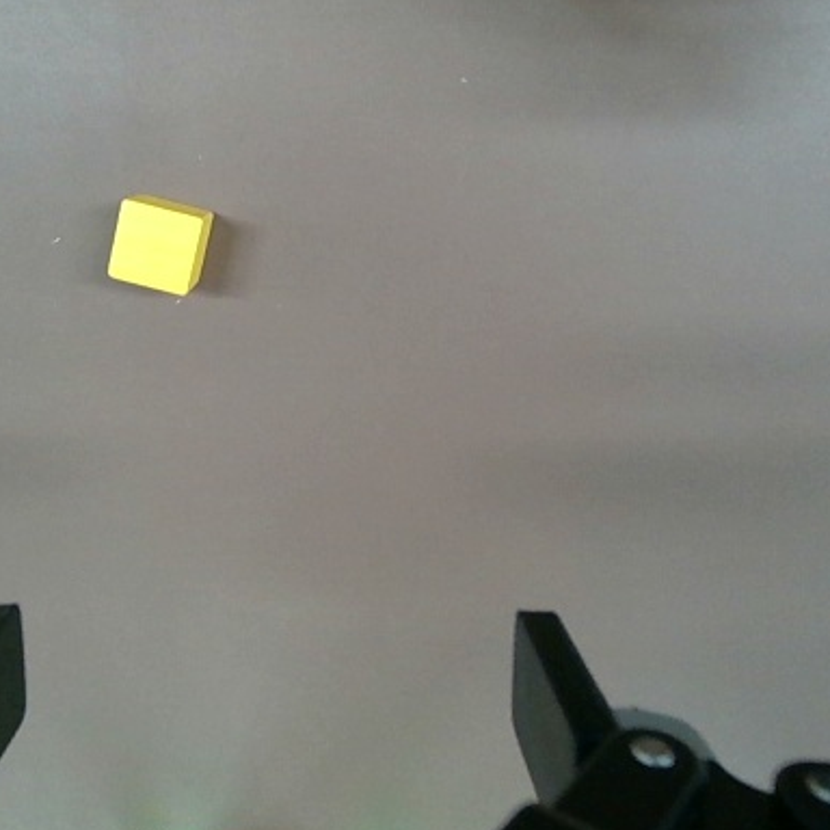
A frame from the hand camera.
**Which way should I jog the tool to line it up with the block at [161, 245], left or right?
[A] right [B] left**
[B] left

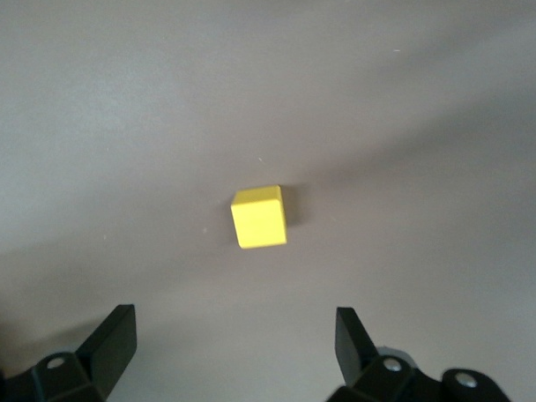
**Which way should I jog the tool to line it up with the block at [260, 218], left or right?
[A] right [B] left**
[A] right

